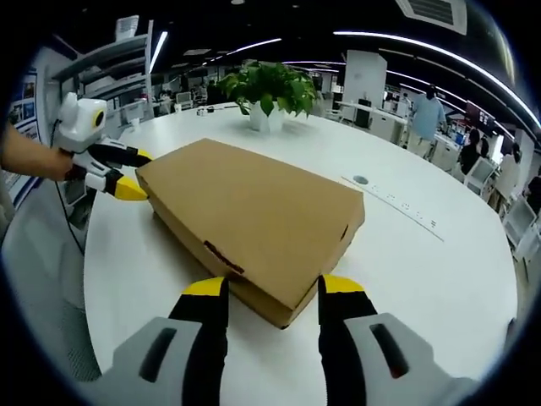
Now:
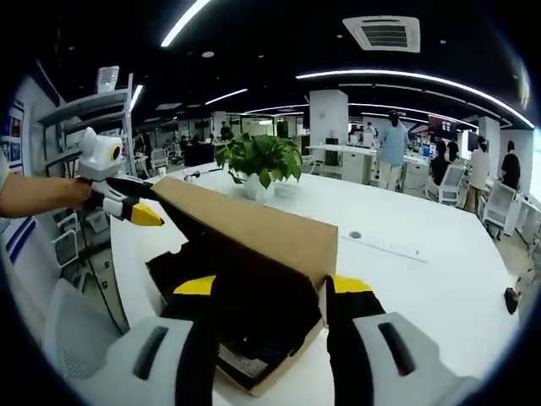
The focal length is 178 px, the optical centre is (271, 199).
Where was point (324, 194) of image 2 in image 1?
[338, 137]
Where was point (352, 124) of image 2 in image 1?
[388, 92]
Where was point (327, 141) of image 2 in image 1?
[360, 102]
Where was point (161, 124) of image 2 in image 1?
[190, 70]
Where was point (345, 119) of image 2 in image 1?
[381, 85]
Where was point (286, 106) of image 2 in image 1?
[322, 62]
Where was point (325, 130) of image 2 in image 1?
[360, 91]
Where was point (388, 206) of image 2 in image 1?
[408, 166]
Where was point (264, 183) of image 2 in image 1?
[265, 109]
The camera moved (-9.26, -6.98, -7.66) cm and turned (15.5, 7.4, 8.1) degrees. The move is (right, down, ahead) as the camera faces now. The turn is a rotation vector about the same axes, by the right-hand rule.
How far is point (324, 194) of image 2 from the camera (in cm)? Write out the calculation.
Match in image 1: (338, 137)
Lens distortion: too large to triangulate
Depth by eye: about 83.4 cm
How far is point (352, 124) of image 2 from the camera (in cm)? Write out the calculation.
Match in image 1: (388, 92)
Lens distortion: too large to triangulate
Depth by eye: about 545.7 cm
